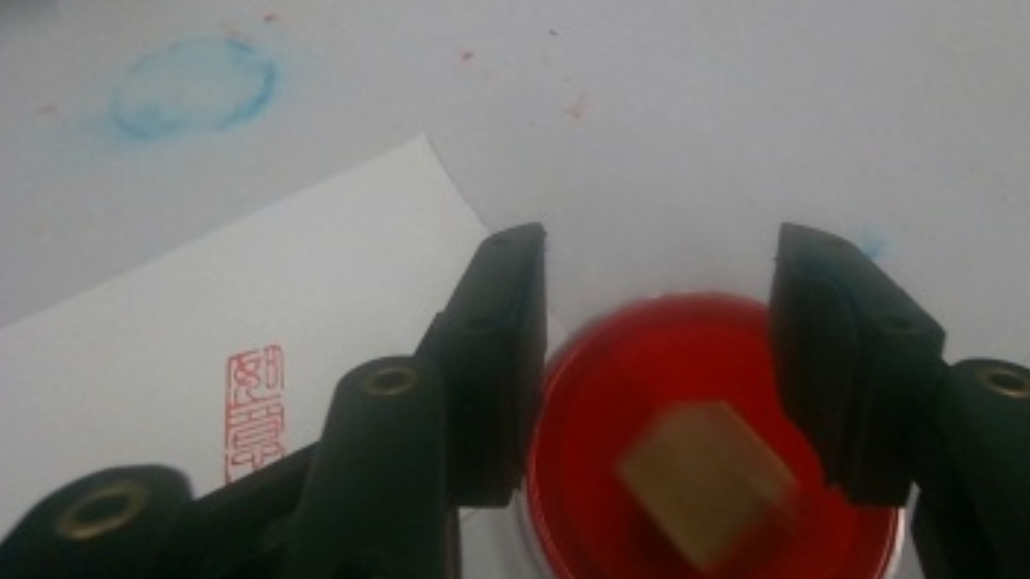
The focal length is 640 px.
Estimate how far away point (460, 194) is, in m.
0.18
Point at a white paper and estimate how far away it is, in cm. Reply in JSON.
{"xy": [212, 331], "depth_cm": 15.6}
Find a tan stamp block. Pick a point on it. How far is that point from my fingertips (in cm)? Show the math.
Where the fingertips would meet: pixel (660, 305), depth ≈ 11.2 cm
Tan stamp block: pixel (709, 483), depth ≈ 11.9 cm
Forward = object depth - fingertip depth = 11.9 - 11.2 = 0.7 cm
Right of the fingertips ≈ 1.0 cm
Down from the fingertips ≈ 3.4 cm
Distance = sqrt(forward^2 + right^2 + down^2) = sqrt(0.7^2 + 1.0^2 + 3.4^2) = 3.6 cm
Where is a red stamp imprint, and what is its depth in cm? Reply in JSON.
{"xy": [256, 413], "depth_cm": 14.5}
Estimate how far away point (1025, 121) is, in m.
0.20
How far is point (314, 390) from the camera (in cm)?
14.8
